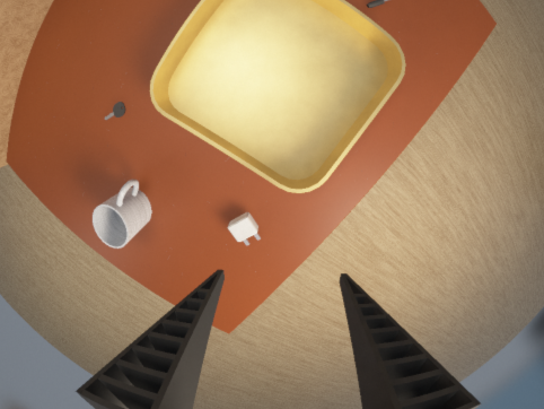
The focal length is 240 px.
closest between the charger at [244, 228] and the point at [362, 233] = The charger at [244, 228]
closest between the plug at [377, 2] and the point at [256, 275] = The plug at [377, 2]
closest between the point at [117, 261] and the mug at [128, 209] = The mug at [128, 209]
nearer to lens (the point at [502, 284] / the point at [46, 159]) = The point at [46, 159]
